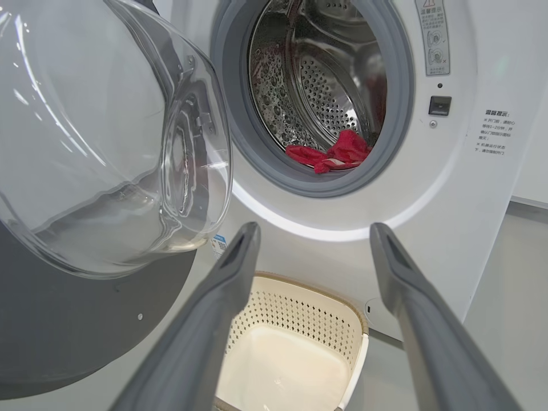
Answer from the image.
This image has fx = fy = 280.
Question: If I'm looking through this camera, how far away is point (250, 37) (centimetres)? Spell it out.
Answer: Forty-five centimetres

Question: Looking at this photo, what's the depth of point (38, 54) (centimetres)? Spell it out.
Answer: Eighteen centimetres

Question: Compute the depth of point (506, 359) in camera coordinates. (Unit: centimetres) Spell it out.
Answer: Forty-seven centimetres

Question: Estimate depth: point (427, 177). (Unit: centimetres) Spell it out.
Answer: Thirty-three centimetres

